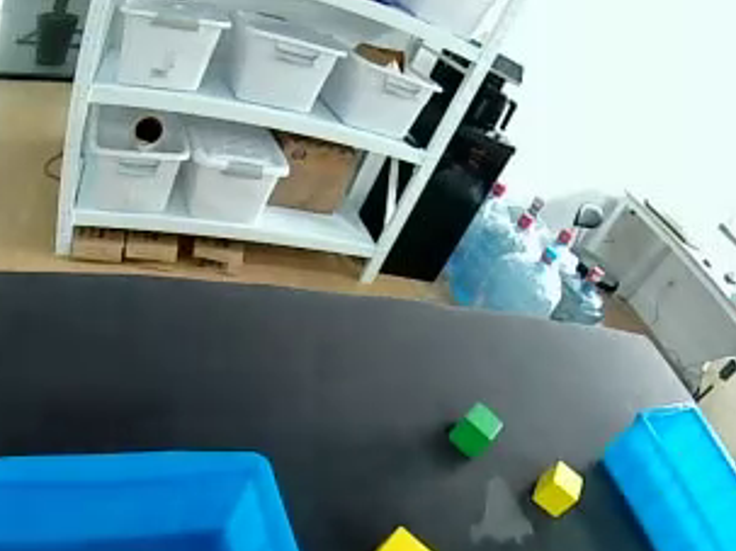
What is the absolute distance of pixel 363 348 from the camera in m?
0.453

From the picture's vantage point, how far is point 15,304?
32.2 cm

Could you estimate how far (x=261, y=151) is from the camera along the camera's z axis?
1.534m

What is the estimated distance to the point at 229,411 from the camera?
33.5cm

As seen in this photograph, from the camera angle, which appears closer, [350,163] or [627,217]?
[350,163]

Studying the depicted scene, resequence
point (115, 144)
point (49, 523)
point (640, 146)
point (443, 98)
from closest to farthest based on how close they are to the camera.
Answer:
1. point (49, 523)
2. point (115, 144)
3. point (443, 98)
4. point (640, 146)

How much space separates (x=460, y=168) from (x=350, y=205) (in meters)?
0.452

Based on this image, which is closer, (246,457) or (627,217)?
(246,457)

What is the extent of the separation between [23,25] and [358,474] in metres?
3.019

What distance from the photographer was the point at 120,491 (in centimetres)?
20.3

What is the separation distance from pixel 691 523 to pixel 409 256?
1.652 m

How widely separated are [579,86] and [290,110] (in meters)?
1.777

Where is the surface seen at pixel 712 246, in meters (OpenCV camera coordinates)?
(2.360, -0.336, 2.960)

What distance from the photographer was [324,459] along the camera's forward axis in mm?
337

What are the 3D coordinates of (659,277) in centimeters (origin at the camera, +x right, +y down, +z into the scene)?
(191.5, -7.7, 300.2)

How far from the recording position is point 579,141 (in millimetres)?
2682

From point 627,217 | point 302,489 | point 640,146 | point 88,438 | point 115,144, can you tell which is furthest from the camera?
point 627,217

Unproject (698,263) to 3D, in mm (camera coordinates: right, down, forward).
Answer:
(1646, -151, 2191)

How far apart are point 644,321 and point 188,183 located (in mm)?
2903

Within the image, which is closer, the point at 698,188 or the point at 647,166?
the point at 647,166

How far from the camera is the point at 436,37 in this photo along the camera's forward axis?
140.9 centimetres

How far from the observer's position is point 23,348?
0.297 m

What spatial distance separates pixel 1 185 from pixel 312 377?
179.2 cm
